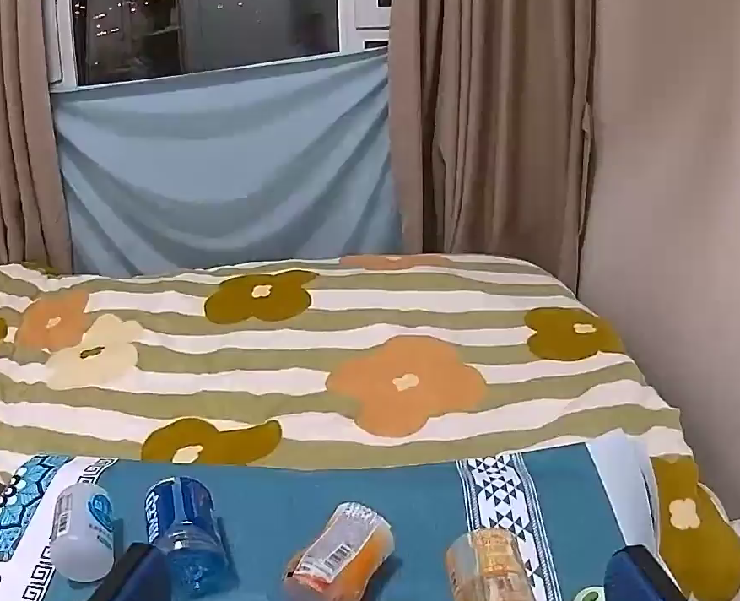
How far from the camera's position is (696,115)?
0.872 meters

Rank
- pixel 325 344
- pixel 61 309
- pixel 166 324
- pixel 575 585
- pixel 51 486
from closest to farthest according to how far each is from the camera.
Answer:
pixel 575 585
pixel 51 486
pixel 325 344
pixel 166 324
pixel 61 309

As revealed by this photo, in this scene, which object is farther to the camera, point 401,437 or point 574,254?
point 574,254

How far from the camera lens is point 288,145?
5.072 ft

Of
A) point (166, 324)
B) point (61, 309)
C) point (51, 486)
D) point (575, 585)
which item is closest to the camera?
point (575, 585)

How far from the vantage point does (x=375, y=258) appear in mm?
1418

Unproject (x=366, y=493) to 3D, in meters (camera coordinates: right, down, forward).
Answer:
(-0.004, 0.182, 0.469)

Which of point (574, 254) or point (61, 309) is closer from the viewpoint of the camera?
point (61, 309)

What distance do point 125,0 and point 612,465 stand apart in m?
1.775

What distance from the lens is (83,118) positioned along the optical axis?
4.656 feet

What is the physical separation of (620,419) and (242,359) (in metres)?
0.712

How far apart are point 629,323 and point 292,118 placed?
1118 millimetres

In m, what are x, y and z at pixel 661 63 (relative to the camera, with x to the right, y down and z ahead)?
(0.643, -0.579, 0.968)

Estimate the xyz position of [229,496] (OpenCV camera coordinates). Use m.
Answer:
(-0.140, 0.187, 0.467)

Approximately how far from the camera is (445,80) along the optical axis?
1.370 metres

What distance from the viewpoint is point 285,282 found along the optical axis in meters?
1.259

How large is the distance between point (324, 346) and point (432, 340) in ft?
0.716

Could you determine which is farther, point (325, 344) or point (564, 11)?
point (564, 11)

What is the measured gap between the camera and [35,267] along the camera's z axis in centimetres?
143.6

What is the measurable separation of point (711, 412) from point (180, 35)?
172.8cm

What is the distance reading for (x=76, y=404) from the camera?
90.6 cm

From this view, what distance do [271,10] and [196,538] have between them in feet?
4.987

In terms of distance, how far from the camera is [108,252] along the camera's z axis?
63.97 inches
